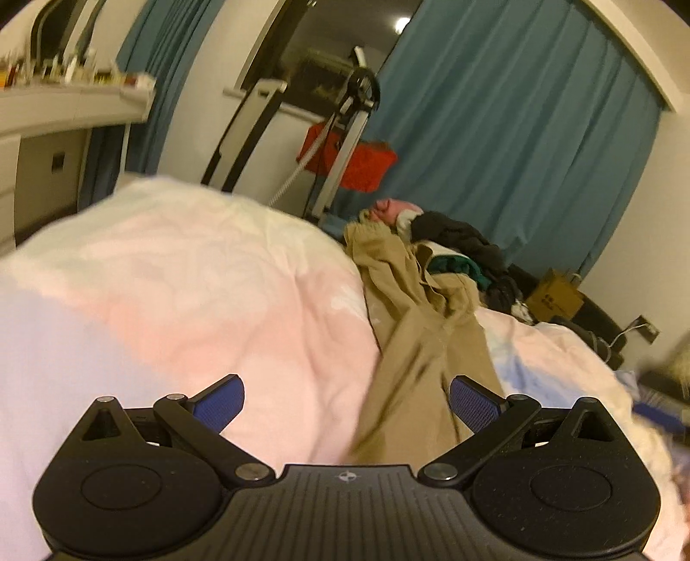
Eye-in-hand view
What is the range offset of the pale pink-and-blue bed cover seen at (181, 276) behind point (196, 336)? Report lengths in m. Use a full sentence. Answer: From the viewpoint, the pale pink-and-blue bed cover seen at (181, 276) is farther than point (196, 336) by approximately 0.045 m.
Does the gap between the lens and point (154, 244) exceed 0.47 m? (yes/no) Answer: no
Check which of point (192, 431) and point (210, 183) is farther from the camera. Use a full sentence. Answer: Seen from the camera, of point (192, 431) and point (210, 183) the further one is point (210, 183).
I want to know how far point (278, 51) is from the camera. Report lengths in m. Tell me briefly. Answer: The depth of point (278, 51) is 1.310 m.
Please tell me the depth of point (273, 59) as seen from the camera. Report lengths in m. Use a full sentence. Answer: Seen from the camera, point (273, 59) lies at a depth of 1.330 m.
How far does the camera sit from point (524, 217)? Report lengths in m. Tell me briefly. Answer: Measured from the camera, point (524, 217) is 1.507 m away.
